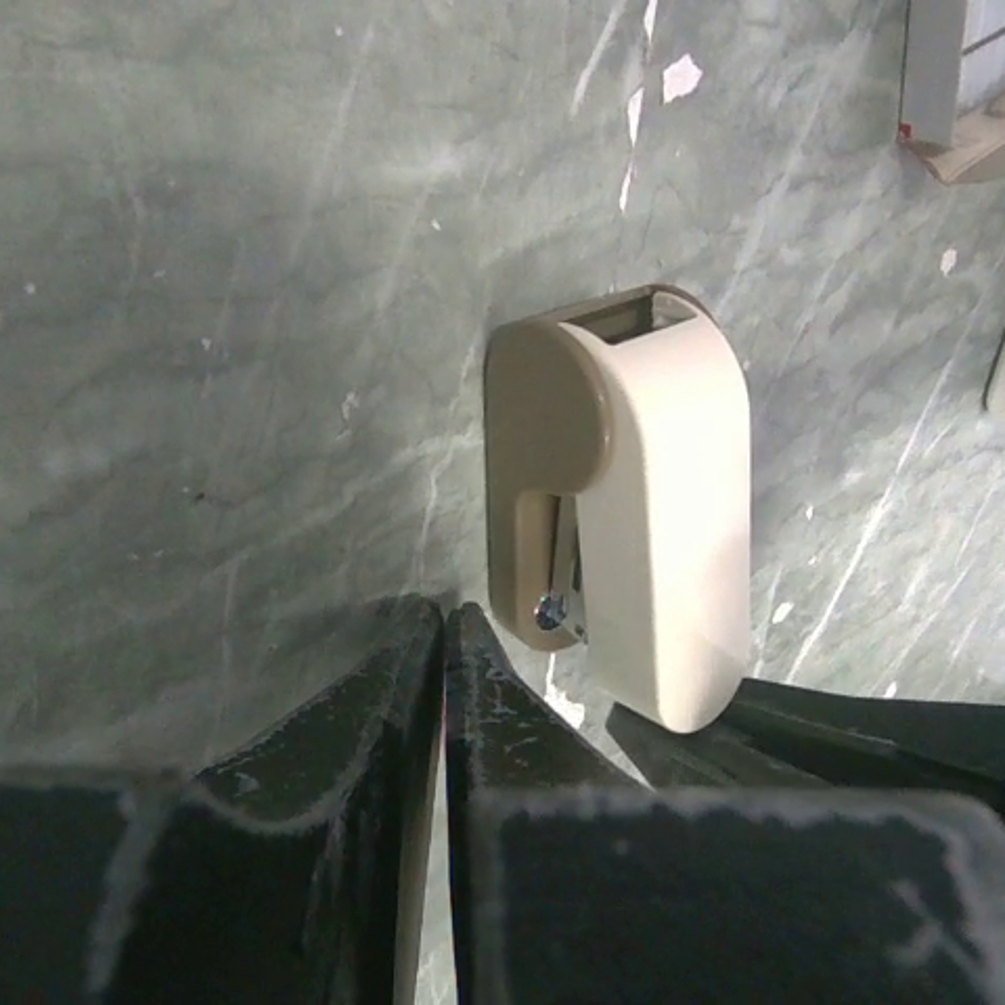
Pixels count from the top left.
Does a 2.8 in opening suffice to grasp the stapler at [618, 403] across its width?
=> yes
